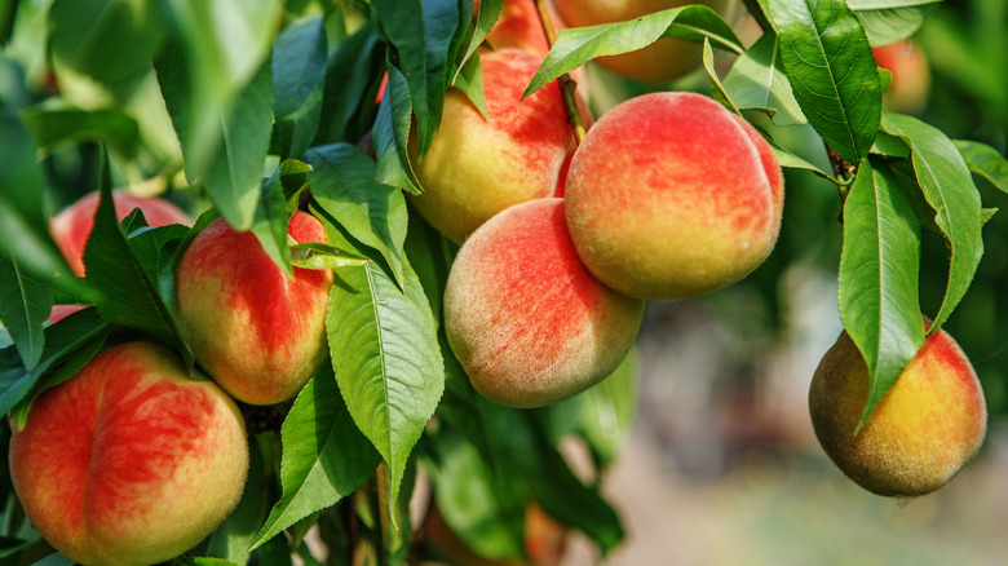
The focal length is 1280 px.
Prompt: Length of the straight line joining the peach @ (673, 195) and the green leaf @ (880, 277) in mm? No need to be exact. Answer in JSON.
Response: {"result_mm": 75}

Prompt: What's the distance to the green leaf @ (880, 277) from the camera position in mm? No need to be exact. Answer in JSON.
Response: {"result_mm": 433}

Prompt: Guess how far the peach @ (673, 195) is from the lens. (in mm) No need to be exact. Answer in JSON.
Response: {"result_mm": 429}

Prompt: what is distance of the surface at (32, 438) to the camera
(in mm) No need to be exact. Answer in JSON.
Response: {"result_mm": 444}

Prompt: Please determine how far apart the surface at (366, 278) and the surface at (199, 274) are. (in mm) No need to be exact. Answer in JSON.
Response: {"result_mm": 57}

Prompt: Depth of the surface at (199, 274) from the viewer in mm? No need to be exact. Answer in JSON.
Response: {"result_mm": 441}

